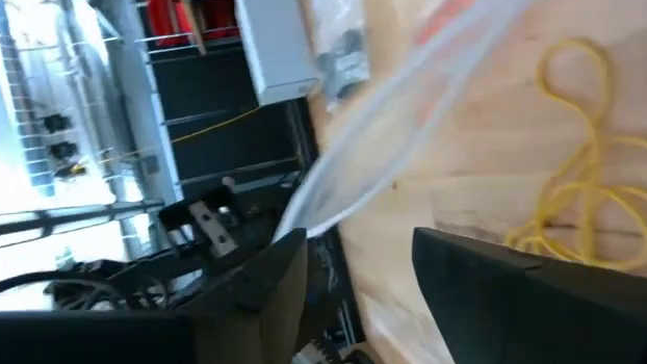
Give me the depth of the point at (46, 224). Close to 2.79 m.
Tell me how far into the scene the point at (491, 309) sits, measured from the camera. 0.07 m or so.
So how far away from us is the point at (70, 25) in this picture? Estimated at 3.21 m.
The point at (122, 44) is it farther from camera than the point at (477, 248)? Yes
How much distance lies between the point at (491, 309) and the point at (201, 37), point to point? Close to 3.58 m.
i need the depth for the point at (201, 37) The point at (201, 37) sits about 3.16 m away.
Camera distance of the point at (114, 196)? About 3.44 m.
